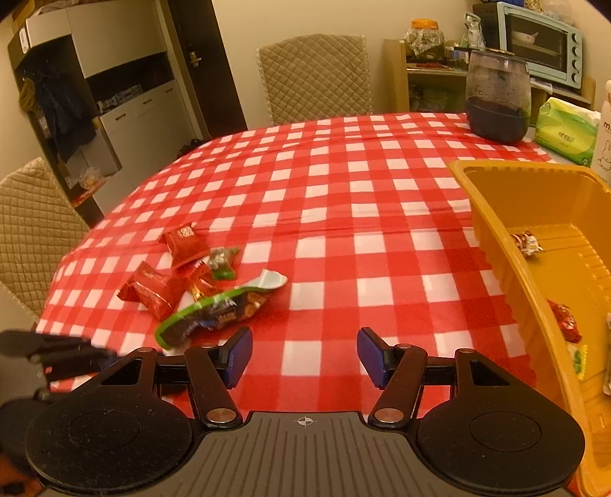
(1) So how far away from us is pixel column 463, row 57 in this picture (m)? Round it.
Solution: 0.71 metres
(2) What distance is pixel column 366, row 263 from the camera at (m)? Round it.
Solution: 0.25 metres
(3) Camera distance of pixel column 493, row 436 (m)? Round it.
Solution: 0.04 metres
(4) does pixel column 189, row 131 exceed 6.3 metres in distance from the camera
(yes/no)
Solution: no
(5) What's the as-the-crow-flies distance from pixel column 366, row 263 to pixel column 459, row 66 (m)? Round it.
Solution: 1.02 metres
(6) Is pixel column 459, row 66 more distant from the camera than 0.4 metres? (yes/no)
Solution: yes
